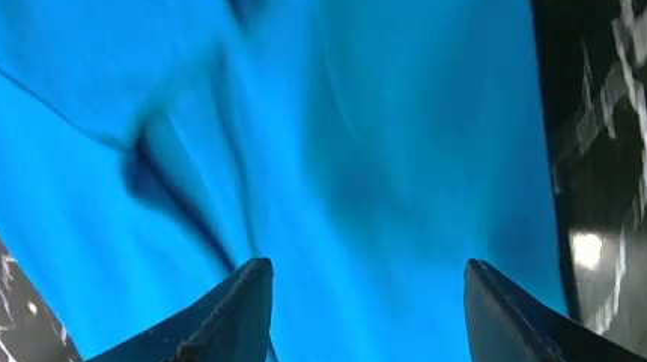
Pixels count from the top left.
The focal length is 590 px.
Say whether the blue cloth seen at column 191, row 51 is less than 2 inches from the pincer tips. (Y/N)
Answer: N
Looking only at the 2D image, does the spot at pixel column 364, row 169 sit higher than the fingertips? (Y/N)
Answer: Y
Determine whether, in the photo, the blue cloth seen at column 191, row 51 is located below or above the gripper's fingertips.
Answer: above
